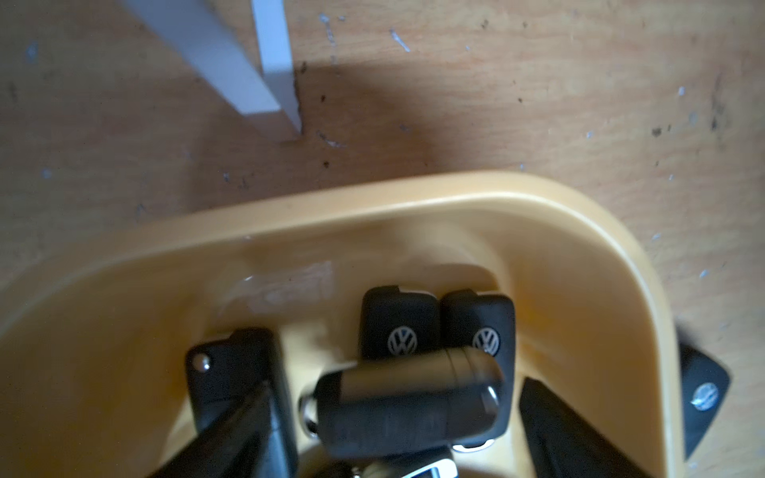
Query: How far is the glossy black car key seen at <399, 316> displaced vertically from the end effector's aim, in the end effector frame? Tell me briefly.
Result: 18 mm up.
Query: How far is it, along the gripper's heading, from the fingertips to the glossy black car key seen at <399, 316>? Tell me briefly.
Result: 17 mm or so.
